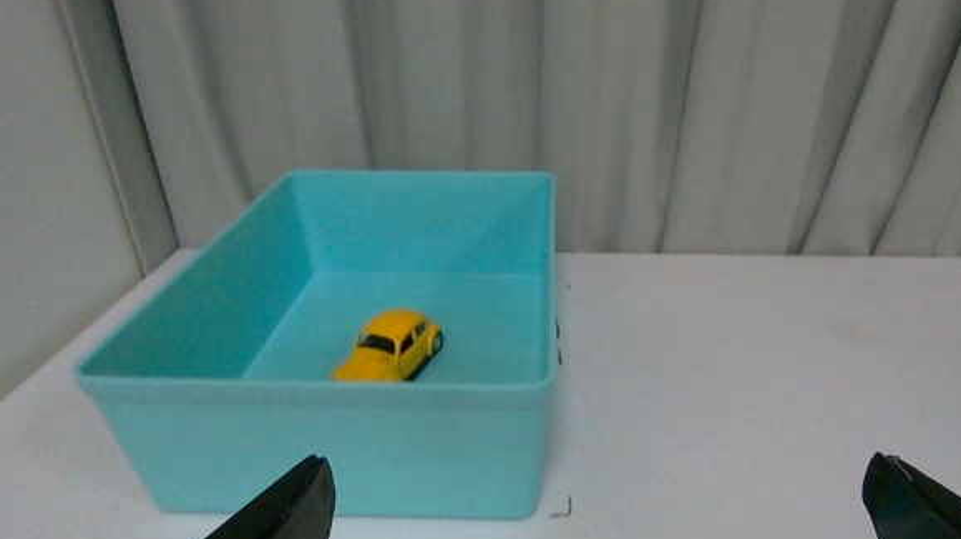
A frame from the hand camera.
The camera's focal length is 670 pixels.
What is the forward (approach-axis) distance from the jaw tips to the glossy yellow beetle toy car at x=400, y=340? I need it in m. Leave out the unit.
0.317
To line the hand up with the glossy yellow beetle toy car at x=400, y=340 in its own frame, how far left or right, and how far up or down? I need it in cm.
left 9.9 and down 17.4
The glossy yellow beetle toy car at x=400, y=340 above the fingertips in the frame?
yes
